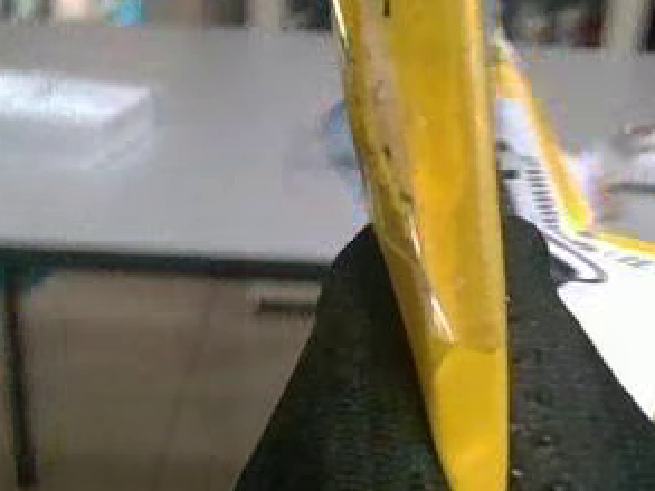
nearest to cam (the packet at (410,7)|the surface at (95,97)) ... packet at (410,7)
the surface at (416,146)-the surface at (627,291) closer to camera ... surface at (416,146)
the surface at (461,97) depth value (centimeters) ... 6
